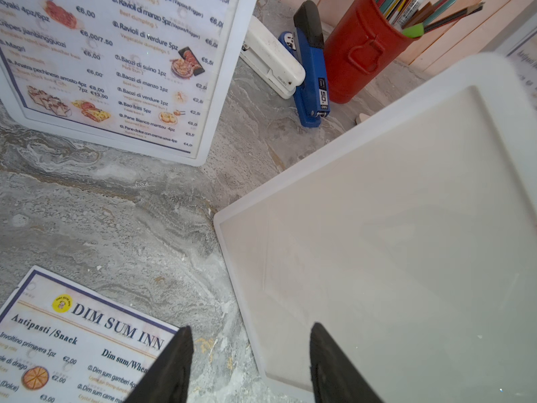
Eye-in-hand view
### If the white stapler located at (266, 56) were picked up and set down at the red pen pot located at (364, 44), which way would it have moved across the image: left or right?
right

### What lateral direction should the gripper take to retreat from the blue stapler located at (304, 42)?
left

